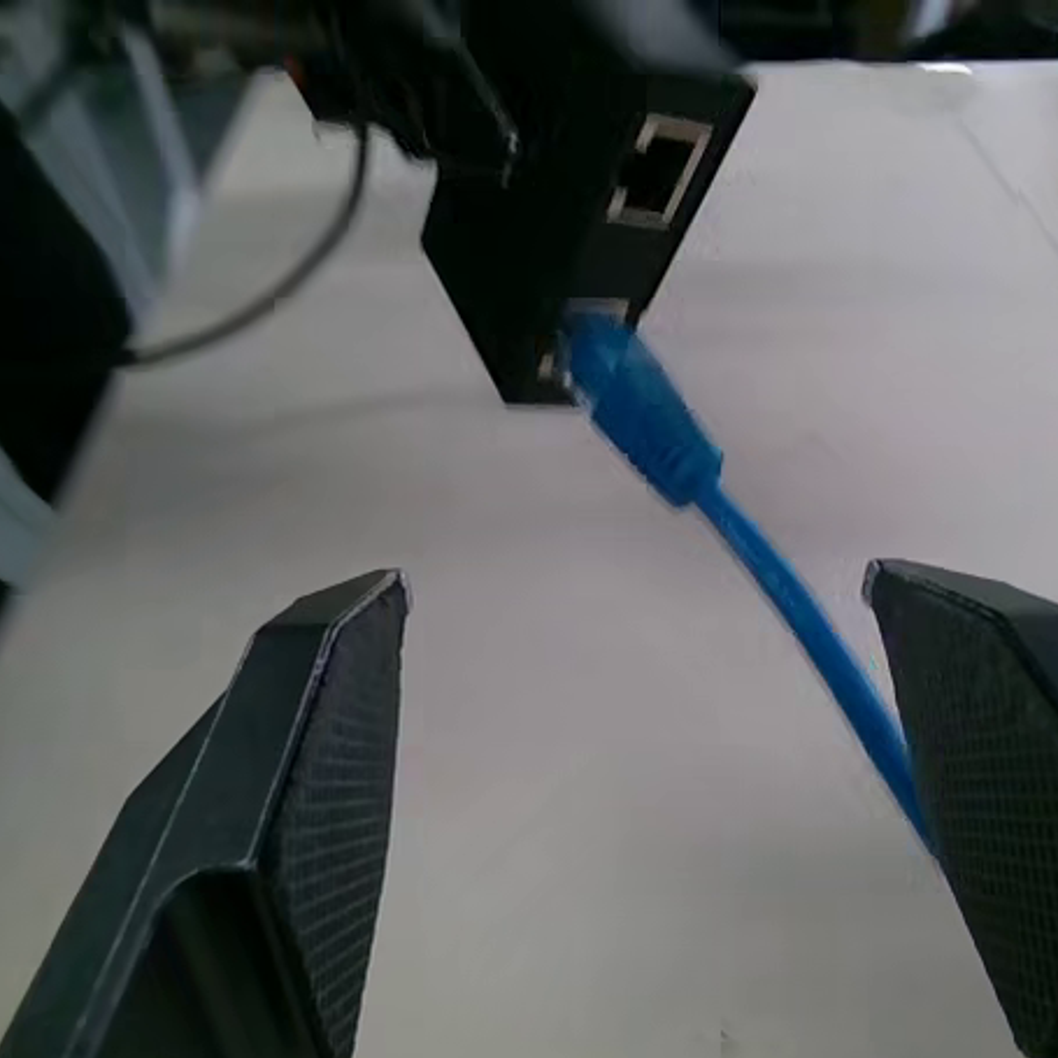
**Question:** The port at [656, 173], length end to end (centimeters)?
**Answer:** It measures roughly 1.4 cm.

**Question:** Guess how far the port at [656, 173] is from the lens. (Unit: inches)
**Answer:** 4.6 in, roughly.

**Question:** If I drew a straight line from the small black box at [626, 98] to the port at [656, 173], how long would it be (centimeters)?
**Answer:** ~1.0 cm

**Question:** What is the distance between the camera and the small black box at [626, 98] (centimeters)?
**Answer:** I'd say 11.2 cm.

